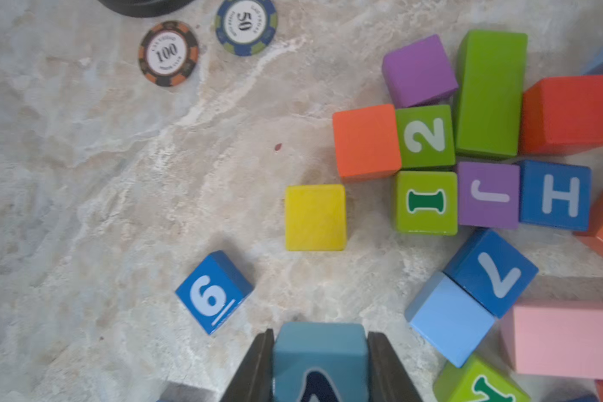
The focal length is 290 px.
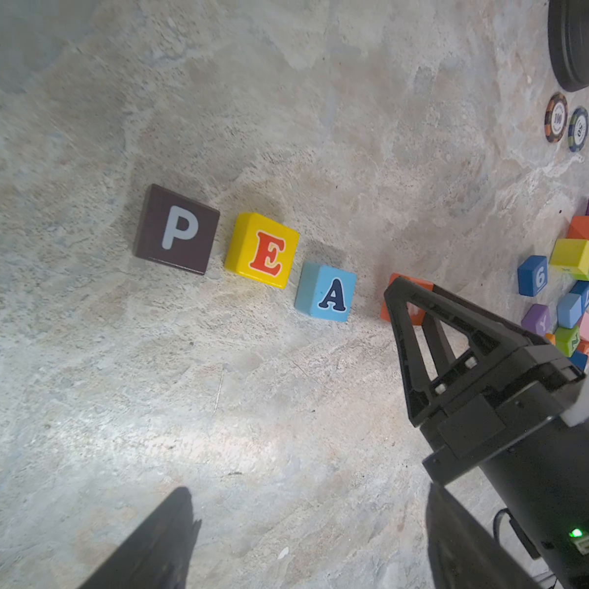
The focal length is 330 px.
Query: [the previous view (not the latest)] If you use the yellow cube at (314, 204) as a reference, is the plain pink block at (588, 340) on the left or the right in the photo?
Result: right
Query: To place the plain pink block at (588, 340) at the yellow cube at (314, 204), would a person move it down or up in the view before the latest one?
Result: up
